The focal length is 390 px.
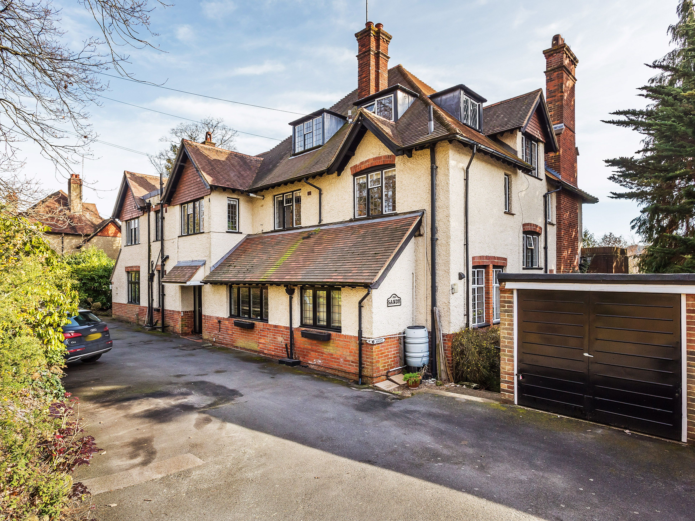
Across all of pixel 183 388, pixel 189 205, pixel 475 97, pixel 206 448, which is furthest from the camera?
pixel 189 205

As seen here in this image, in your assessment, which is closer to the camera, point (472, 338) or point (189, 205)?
point (472, 338)

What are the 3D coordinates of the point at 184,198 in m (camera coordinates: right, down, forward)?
(-7.44, -2.85, 17.70)

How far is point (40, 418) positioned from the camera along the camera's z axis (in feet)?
14.0

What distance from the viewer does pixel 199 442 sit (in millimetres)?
6595

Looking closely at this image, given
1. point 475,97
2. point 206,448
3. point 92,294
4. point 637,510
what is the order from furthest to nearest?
point 92,294
point 475,97
point 206,448
point 637,510

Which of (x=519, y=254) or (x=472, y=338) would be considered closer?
(x=472, y=338)

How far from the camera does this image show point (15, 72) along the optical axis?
5301 mm

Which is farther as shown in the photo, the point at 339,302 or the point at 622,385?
the point at 339,302

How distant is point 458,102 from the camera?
12818 mm

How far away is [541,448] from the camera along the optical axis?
6124mm

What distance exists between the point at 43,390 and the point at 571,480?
7642 millimetres

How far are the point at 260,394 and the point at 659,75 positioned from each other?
23243 millimetres

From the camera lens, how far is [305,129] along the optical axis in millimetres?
16839

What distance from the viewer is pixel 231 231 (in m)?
16.6

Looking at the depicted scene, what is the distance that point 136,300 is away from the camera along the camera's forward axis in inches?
865

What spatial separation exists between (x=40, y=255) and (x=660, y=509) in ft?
29.9

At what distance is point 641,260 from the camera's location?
54.0 feet

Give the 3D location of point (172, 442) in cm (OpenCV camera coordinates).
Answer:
(-296, 308, 659)

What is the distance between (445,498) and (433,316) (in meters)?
6.02

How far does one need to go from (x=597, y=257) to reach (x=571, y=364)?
1320 centimetres

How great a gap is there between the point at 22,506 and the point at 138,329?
1768 cm

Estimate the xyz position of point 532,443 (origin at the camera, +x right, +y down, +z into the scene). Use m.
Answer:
(3.00, 2.97, 6.30)
